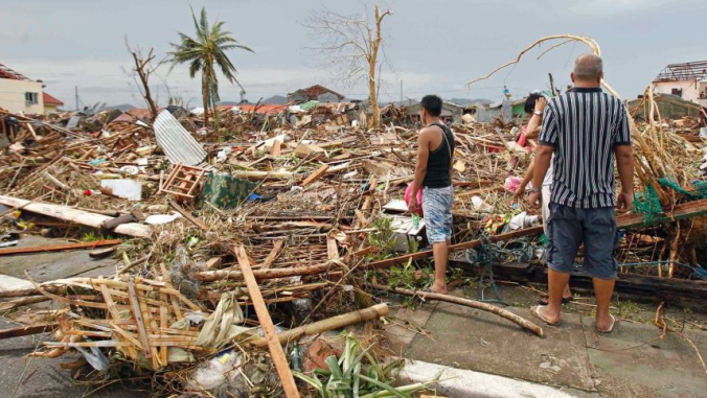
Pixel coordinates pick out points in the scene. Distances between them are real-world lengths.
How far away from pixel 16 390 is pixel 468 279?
386 centimetres

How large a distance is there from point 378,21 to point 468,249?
20.7 metres

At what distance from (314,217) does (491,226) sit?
2091 mm

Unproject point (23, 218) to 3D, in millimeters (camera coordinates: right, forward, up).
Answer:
(-6103, 8275, -369)

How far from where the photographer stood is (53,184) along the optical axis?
366 inches

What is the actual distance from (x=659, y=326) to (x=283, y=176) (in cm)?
686

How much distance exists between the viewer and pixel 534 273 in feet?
14.2

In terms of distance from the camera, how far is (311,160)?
10.0 metres

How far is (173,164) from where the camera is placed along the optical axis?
10.8 meters

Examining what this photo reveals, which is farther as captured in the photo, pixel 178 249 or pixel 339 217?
pixel 339 217

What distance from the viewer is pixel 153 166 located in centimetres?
1115

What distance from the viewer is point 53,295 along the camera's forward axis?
11.4ft

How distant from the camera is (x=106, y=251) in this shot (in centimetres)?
628

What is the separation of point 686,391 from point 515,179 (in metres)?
3.71

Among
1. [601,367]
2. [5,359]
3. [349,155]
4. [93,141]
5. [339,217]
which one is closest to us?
[601,367]

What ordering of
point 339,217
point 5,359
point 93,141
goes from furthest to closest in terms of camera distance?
1. point 93,141
2. point 339,217
3. point 5,359

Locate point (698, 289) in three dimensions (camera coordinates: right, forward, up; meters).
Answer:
(2.82, 3.61, -0.75)

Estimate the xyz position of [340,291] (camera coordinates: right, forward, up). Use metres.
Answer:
(-0.10, 3.57, -0.75)

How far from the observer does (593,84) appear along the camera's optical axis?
10.5 ft

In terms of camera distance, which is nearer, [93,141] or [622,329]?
[622,329]

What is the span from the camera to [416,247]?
4866 millimetres

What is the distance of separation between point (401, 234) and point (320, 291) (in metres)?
1.61

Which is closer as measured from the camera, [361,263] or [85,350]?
[85,350]
